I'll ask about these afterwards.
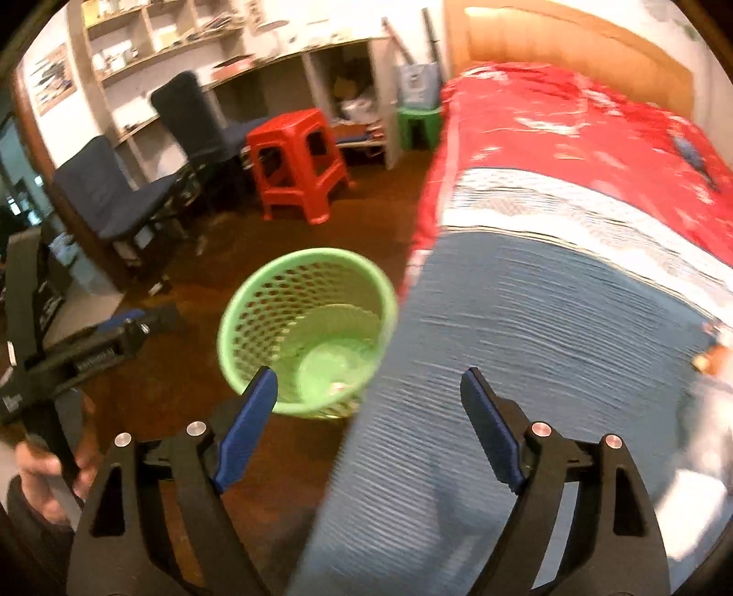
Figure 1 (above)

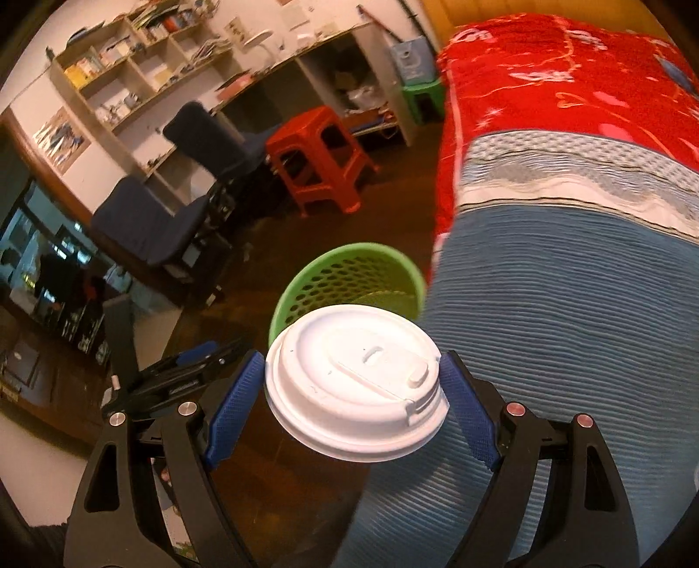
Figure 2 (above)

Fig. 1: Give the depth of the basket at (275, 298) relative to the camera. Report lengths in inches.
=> Its depth is about 19.3 in.
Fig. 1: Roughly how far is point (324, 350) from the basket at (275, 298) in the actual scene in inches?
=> 6.9 in
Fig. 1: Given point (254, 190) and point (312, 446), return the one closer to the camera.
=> Point (312, 446) is closer.
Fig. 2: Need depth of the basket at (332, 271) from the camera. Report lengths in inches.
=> Approximately 19.7 in.
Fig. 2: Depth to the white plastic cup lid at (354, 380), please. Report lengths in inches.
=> 4.1 in from the camera.
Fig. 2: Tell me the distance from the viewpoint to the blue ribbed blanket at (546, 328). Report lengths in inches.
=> Around 6.3 in.
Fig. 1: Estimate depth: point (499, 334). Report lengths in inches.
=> Maybe 8.2 in.
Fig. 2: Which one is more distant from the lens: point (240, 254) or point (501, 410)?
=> My answer is point (240, 254).
